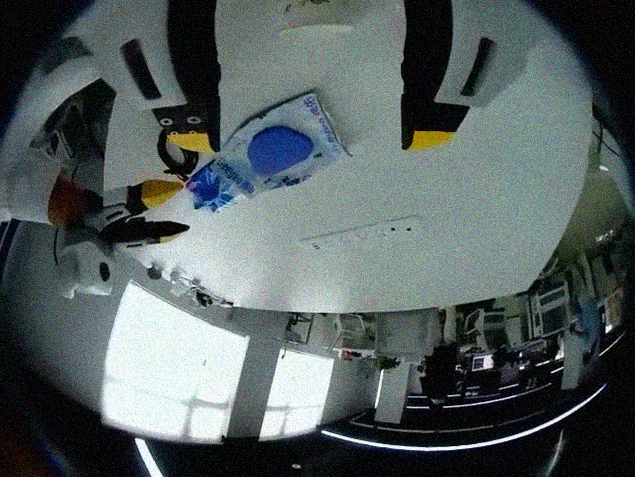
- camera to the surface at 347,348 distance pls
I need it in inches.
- 119.5 inches
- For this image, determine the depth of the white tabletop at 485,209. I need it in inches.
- 11.6 inches
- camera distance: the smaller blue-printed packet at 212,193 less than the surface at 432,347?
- yes
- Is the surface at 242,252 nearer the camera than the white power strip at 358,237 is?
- no
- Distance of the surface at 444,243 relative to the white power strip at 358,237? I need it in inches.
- 8.1 inches
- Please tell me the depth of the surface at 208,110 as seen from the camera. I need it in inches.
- 2.6 inches
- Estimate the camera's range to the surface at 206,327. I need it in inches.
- 86.0 inches
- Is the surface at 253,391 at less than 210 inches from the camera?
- yes
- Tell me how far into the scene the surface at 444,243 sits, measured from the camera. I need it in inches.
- 16.2 inches
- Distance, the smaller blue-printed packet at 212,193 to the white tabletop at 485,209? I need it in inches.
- 21.7 inches
